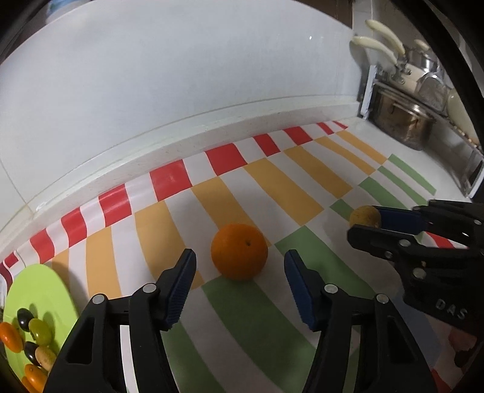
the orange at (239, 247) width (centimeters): 4
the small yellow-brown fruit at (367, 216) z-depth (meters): 0.11
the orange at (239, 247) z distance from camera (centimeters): 12
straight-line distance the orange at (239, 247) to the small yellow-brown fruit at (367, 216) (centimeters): 9
